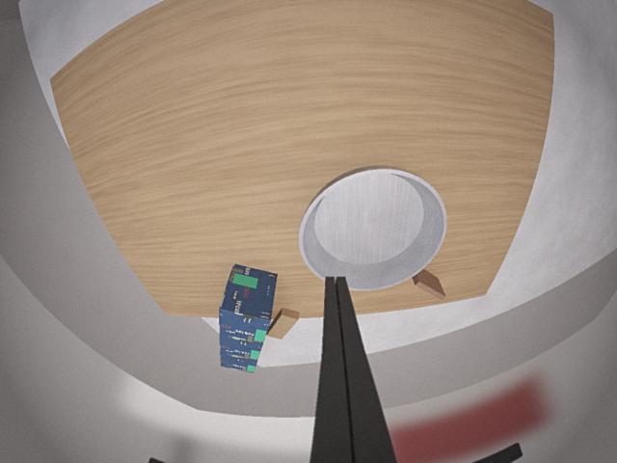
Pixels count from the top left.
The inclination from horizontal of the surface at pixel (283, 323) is 1 deg.
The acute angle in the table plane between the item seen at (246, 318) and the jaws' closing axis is 74 deg.
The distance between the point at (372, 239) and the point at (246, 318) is 5.3 inches.
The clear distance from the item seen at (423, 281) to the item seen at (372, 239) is 0.5 inches.
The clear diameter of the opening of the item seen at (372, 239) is 4.6 inches.
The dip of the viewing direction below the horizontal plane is 53 deg.
